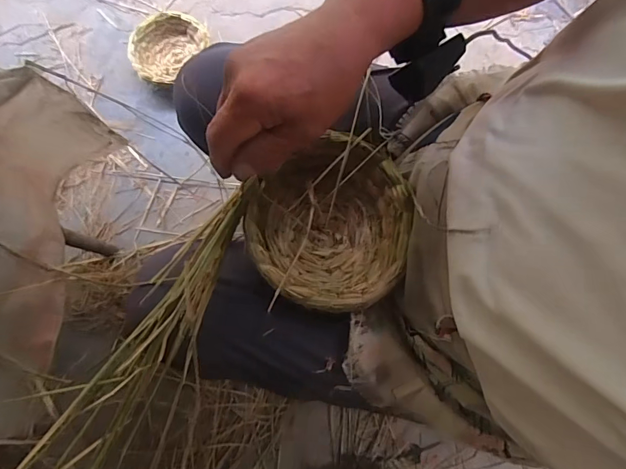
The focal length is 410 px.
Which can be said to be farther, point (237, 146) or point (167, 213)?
point (167, 213)

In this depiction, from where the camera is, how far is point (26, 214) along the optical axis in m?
0.580

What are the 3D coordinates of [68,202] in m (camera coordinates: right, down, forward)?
(-0.534, -0.071, 0.915)

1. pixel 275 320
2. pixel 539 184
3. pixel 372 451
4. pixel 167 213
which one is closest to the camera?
pixel 539 184

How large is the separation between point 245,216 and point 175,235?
1.866 ft

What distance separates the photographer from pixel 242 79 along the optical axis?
264 millimetres

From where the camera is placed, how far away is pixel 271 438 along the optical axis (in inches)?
32.13

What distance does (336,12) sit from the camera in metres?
0.274

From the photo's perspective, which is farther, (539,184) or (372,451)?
(372,451)

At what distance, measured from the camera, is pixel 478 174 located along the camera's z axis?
306 mm

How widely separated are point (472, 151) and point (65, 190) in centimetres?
90.0

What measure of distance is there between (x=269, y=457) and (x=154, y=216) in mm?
550

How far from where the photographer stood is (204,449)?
81.1 cm

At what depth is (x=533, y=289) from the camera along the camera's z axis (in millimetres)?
261

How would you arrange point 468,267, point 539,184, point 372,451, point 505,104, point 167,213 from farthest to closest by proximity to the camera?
1. point 167,213
2. point 372,451
3. point 505,104
4. point 468,267
5. point 539,184

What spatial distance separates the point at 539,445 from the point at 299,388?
21.0 centimetres

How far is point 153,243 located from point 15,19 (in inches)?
26.18

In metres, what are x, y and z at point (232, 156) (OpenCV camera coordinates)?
(-0.058, -0.056, 0.296)

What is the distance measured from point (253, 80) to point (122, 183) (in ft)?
2.493

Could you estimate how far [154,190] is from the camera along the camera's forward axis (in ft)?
3.023

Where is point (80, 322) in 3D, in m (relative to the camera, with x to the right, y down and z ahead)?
(-0.474, 0.180, 0.862)

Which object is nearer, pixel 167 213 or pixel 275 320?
pixel 275 320

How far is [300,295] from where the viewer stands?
37.4 centimetres
